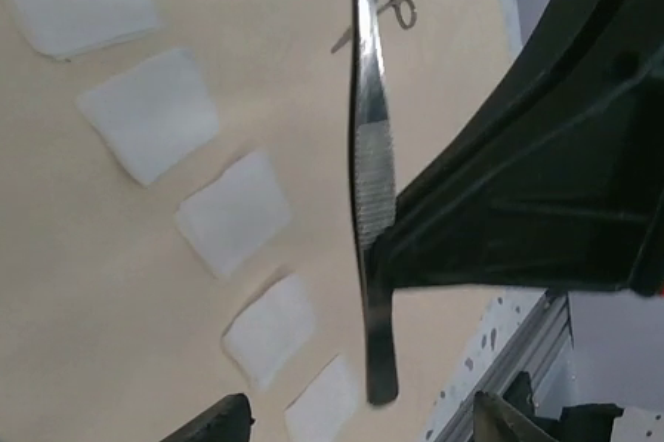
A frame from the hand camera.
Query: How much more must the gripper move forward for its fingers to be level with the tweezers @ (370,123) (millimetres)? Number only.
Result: 38
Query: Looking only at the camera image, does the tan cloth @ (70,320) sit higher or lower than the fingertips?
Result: Higher
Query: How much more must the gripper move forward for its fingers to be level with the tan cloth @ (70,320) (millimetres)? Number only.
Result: 83
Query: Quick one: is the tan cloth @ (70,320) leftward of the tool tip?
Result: Yes
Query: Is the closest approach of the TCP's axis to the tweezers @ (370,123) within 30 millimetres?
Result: No
